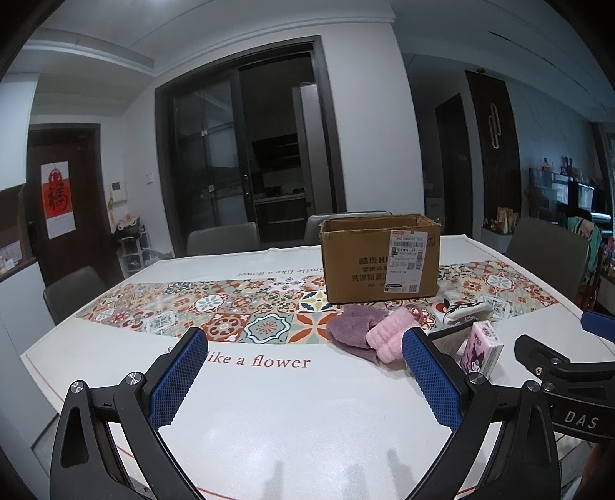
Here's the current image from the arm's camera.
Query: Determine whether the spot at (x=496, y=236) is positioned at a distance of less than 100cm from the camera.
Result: No.
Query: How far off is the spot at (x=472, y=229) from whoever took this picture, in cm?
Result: Somewhere near 245.8cm.
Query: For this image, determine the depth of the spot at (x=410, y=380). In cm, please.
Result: Maybe 25.9cm.
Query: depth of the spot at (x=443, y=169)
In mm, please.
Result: Roughly 3090mm from the viewpoint.
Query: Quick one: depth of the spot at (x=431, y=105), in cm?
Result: 278.8cm.
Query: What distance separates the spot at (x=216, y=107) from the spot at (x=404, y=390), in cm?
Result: About 218.9cm apart.
